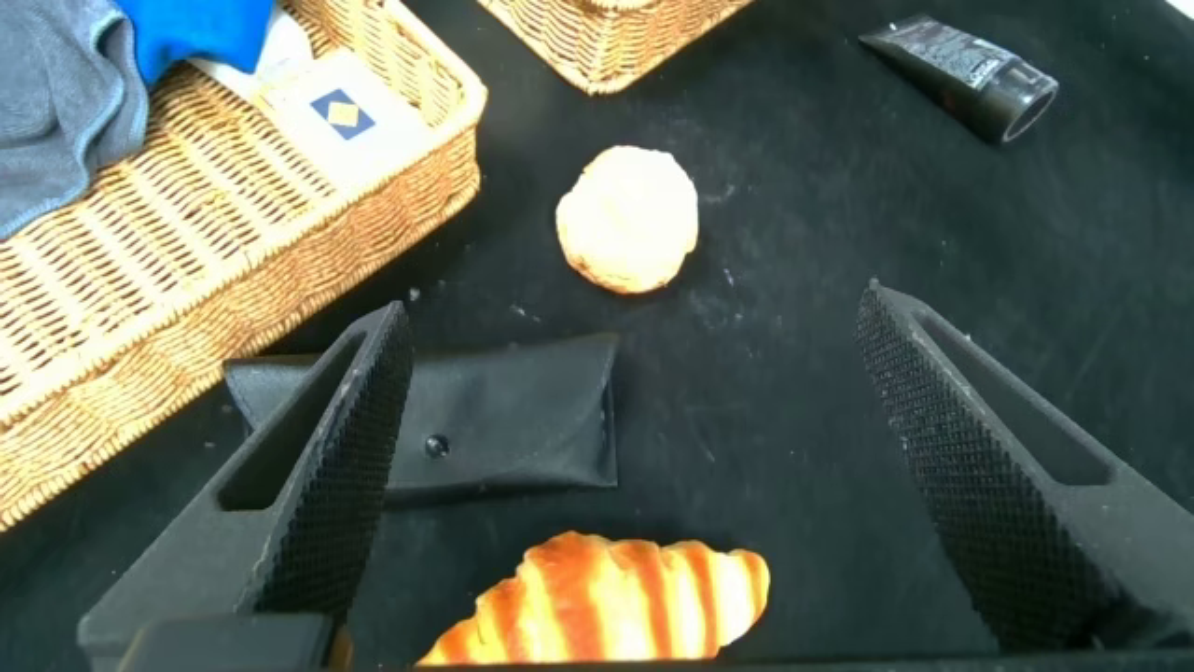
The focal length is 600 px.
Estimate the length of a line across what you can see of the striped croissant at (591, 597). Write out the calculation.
True span ~ 12.6 cm
Edges: (476, 600), (769, 593)
Span in the image = sqrt((769 - 476)**2 + (600 - 593)**2) = 293 px
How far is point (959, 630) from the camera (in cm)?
28.8
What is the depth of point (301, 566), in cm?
7.1
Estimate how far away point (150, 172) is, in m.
0.310
